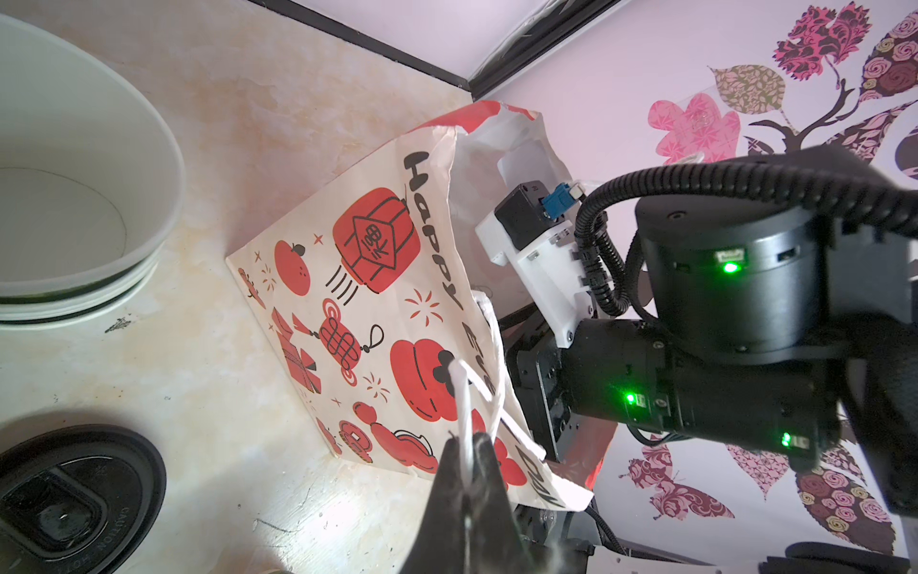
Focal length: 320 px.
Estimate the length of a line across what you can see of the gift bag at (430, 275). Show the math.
True size ≈ 12.7 cm
Opposite edges: (363, 159), (495, 387)
Size in the image = √((495 - 363)² + (387 - 159)²) = 263 px
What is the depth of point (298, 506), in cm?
29.3
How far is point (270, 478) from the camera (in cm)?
28.1
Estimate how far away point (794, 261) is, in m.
0.10
